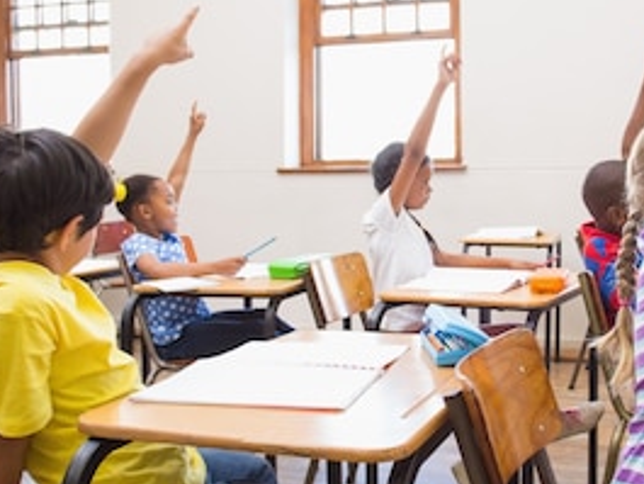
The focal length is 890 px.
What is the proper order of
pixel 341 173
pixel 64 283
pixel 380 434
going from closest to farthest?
pixel 380 434 → pixel 64 283 → pixel 341 173

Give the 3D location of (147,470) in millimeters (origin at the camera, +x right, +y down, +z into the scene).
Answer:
(-238, 318, 1301)

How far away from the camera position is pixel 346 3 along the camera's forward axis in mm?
5307

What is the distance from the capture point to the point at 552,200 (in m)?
4.70

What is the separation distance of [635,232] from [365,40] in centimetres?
417

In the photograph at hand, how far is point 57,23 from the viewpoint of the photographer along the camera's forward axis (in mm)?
6236

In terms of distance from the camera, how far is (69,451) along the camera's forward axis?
4.30 ft

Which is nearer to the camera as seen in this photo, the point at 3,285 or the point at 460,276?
the point at 3,285

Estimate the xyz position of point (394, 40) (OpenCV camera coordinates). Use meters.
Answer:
(0.43, -1.19, 5.18)

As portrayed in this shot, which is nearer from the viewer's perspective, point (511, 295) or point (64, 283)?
point (64, 283)

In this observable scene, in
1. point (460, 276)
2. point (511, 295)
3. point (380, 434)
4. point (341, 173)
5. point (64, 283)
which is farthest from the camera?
point (341, 173)

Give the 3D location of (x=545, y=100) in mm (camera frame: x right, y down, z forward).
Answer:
(1212, -765, 4676)

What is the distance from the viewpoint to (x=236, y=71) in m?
5.44

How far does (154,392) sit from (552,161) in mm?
3738

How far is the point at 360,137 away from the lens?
211 inches

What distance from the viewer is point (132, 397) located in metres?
1.33

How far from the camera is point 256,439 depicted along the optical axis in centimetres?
110

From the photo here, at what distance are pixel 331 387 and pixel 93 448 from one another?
33 centimetres

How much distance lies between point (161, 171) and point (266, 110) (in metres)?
0.80

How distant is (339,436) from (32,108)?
5757mm

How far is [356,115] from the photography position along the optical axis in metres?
5.36

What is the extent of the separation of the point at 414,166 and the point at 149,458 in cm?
189

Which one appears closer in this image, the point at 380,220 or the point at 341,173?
the point at 380,220
